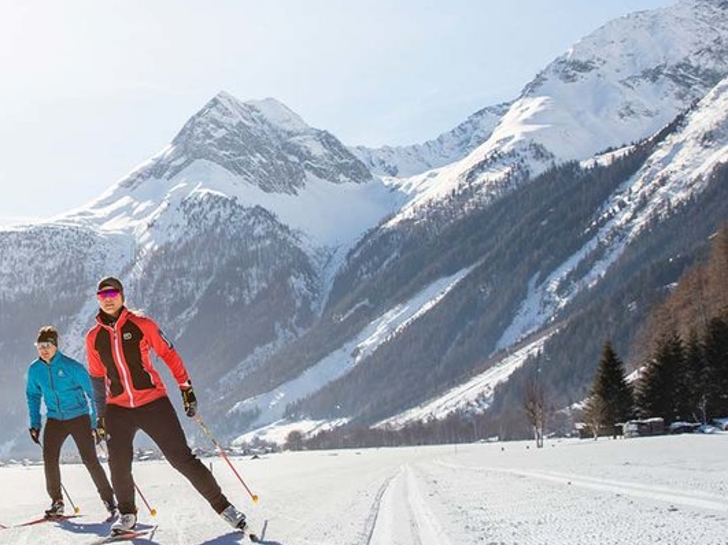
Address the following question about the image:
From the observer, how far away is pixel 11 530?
21.6 ft

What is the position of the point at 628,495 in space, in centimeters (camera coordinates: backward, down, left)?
(-861, 267, -316)

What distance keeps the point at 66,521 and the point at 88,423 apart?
1.11 m

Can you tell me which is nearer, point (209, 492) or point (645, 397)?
point (209, 492)

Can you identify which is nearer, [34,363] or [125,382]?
[125,382]

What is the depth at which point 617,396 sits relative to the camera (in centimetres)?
5050

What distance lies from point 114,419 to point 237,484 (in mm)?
12061

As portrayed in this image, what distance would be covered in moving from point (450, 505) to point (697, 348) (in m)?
42.4

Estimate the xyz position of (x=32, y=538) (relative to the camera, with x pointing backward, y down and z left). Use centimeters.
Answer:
(-595, 229, 285)

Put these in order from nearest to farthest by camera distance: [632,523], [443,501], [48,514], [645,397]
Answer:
1. [632,523]
2. [48,514]
3. [443,501]
4. [645,397]

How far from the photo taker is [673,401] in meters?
45.9

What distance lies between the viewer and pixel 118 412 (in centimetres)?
610

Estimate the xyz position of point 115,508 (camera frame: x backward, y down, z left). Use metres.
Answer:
(-8.24, 2.80, 2.93)

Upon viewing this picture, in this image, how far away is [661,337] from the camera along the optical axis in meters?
50.5

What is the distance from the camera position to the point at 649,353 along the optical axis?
59.5m

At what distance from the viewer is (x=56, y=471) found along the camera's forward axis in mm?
7985

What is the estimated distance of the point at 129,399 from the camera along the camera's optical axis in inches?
238

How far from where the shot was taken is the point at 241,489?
13.7m

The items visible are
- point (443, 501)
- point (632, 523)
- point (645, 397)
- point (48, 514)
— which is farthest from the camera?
point (645, 397)

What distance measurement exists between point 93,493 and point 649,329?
60959mm

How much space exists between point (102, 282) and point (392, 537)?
10.7 ft

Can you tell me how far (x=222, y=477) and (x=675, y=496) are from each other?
2009 cm

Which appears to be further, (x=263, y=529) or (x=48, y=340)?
(x=48, y=340)
